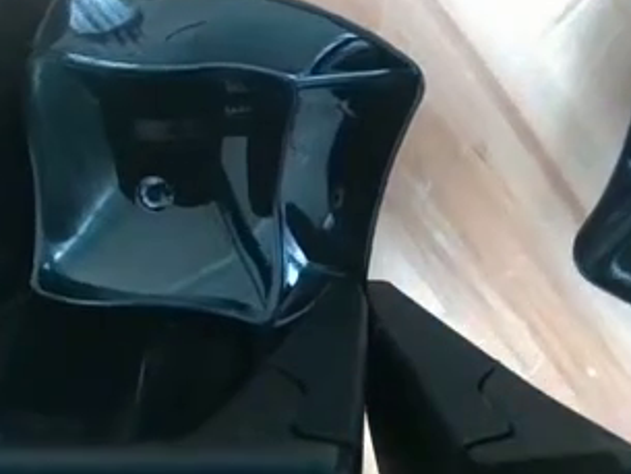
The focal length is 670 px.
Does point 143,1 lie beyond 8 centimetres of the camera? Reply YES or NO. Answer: YES
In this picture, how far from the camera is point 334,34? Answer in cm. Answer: About 10.0 centimetres
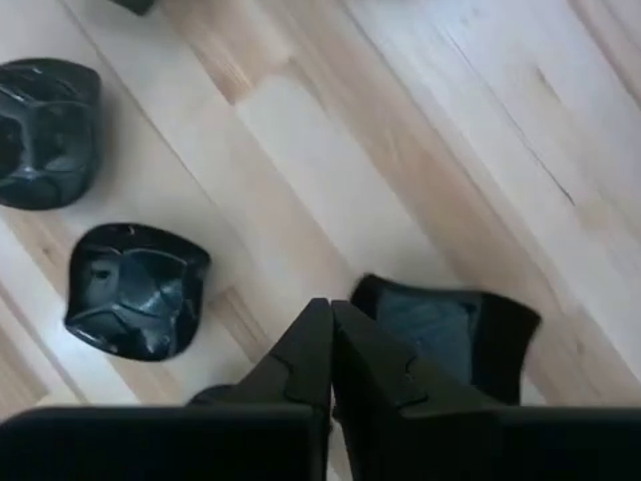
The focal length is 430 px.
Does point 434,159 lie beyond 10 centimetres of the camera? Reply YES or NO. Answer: YES
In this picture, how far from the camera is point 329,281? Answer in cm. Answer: About 25.5 centimetres
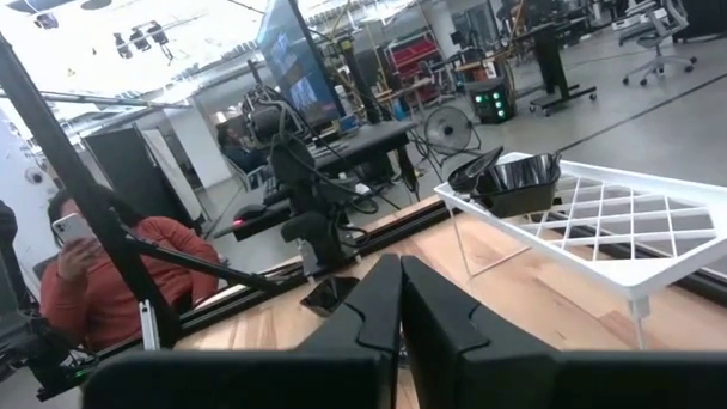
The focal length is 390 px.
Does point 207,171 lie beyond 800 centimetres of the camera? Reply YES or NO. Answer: NO
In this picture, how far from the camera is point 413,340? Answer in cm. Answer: About 8.8 centimetres
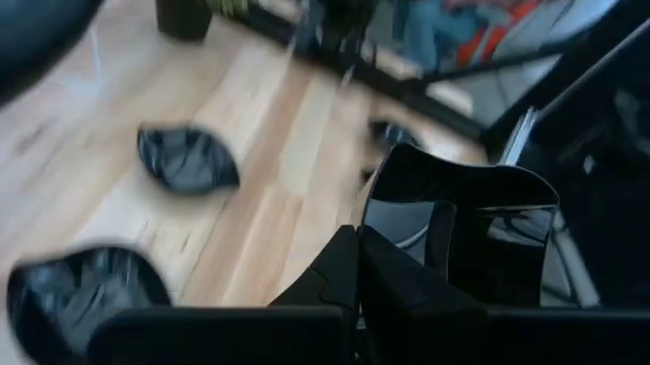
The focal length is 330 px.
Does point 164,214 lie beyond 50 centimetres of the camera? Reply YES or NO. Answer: NO
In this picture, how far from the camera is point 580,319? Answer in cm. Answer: About 3.5 centimetres
